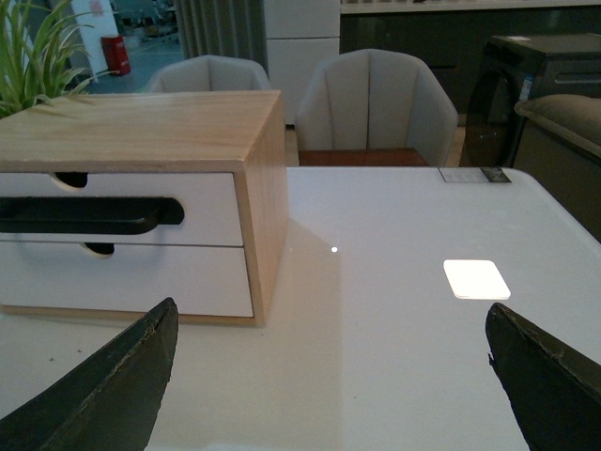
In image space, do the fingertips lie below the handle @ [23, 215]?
yes
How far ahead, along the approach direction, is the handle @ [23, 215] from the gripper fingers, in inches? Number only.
9.3
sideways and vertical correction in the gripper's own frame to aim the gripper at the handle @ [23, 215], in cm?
27.3 to the left / 9.5 down
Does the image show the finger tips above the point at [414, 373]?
yes
